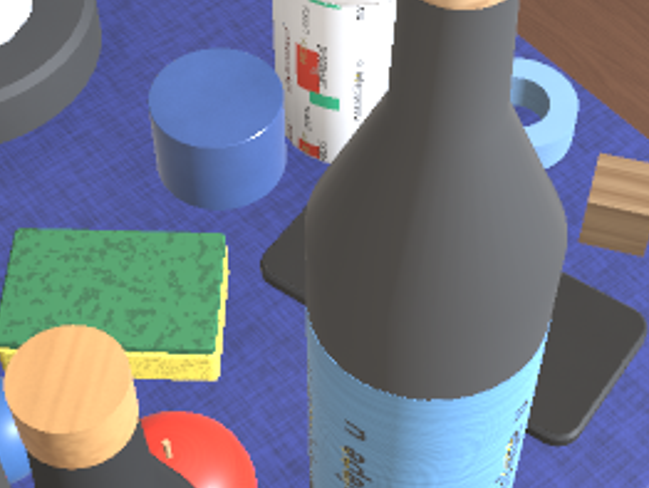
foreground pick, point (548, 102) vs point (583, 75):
Point (548, 102).
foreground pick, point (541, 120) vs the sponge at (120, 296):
The sponge at (120, 296).
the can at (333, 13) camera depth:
0.588 m.
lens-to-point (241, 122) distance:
0.625 m.
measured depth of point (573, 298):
0.611 m.
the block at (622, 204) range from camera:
0.616 m.
